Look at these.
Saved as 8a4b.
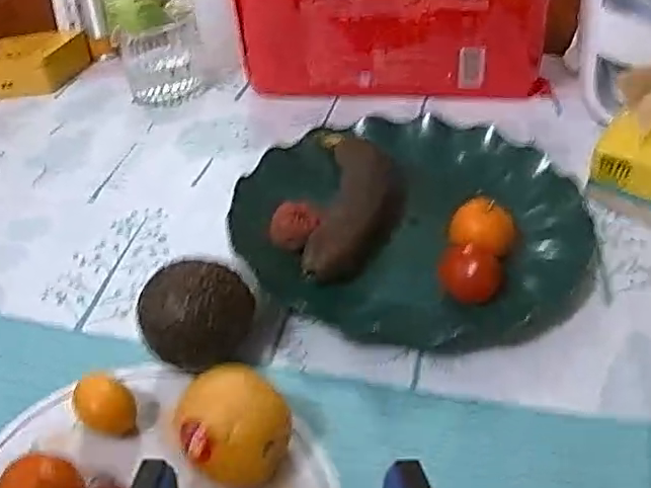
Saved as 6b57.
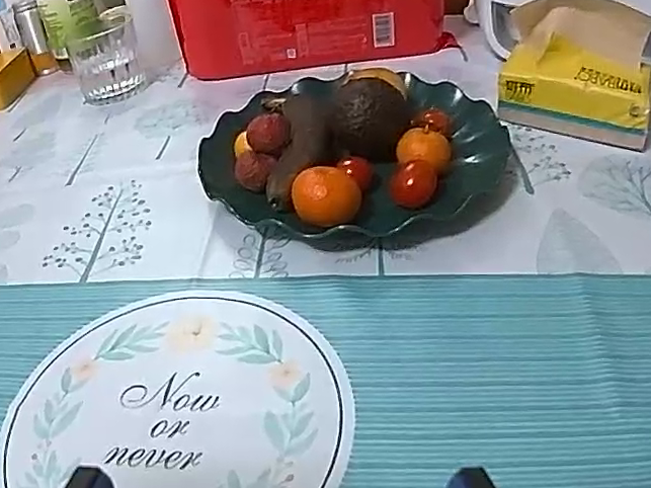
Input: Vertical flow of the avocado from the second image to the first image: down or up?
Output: down
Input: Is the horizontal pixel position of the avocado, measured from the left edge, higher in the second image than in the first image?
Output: yes
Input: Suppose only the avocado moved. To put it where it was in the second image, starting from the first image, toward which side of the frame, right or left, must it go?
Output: right
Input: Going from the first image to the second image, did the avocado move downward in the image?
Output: no
